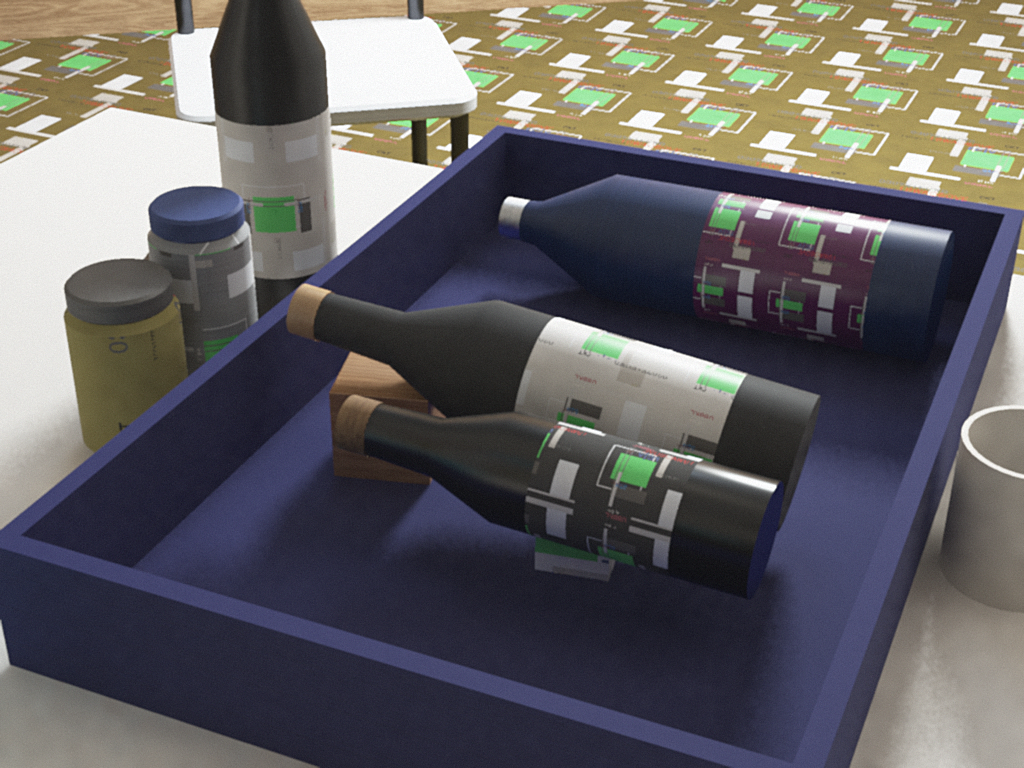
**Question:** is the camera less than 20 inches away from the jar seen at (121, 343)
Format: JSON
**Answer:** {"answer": false}

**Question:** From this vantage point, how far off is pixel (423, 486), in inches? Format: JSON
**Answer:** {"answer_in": 35.5}

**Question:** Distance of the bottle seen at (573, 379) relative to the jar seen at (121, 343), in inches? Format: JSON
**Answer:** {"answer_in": 10.4}

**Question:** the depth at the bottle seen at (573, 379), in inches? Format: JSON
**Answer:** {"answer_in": 32.3}

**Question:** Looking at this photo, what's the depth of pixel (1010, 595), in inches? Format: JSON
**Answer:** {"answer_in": 31.7}

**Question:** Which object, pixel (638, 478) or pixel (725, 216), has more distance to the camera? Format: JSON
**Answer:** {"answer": "pixel (725, 216)"}

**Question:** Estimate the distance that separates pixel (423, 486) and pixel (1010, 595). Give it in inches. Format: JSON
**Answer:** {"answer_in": 13.0}

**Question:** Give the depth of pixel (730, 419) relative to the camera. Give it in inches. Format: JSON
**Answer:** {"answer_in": 31.5}

